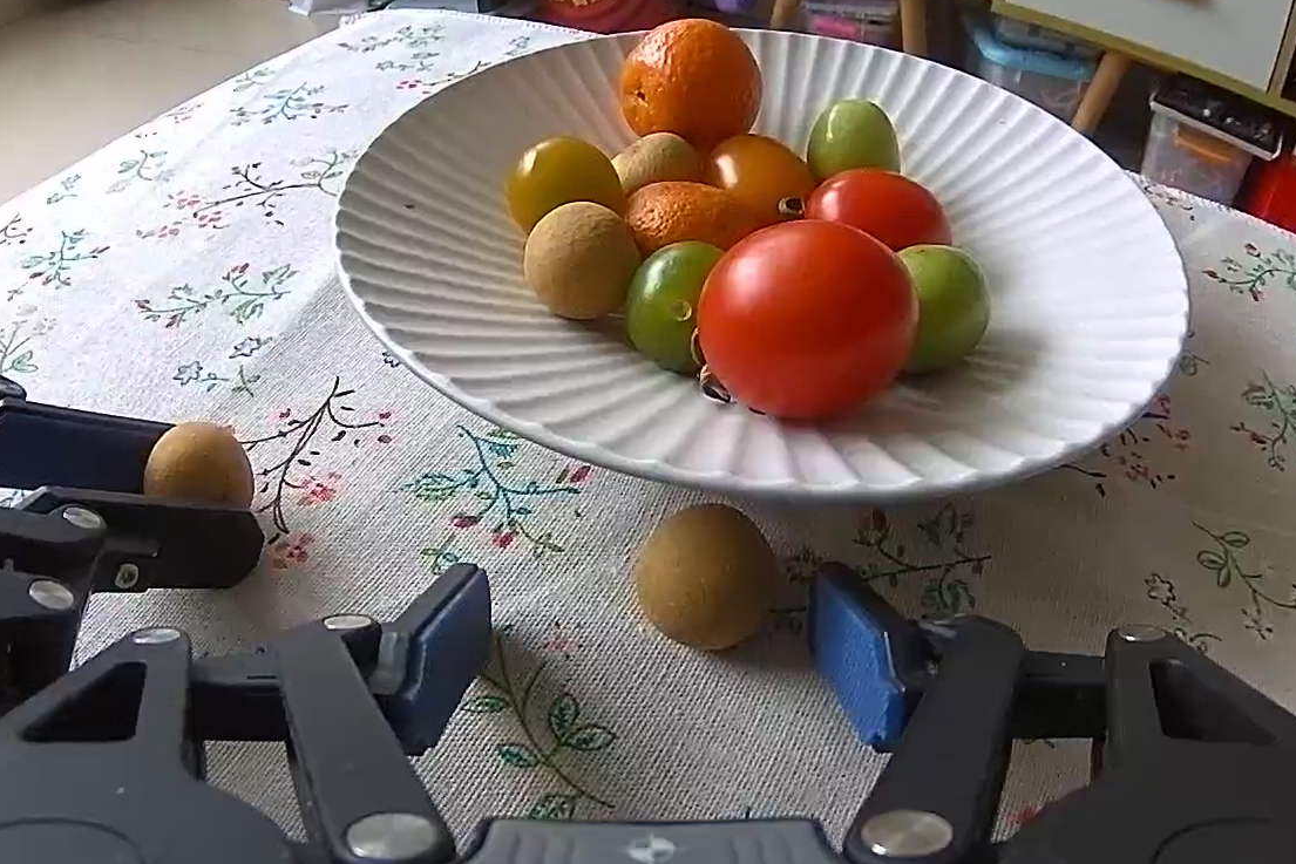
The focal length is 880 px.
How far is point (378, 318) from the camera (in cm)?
16.0
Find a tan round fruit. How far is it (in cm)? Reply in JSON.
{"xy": [579, 256], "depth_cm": 18.9}
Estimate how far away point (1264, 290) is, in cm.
25.0
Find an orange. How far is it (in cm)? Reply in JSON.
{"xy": [690, 76], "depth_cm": 22.9}
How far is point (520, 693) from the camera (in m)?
0.150
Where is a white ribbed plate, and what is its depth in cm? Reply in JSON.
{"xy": [1087, 283], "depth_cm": 19.5}
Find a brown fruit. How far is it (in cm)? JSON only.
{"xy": [195, 462], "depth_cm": 16.0}
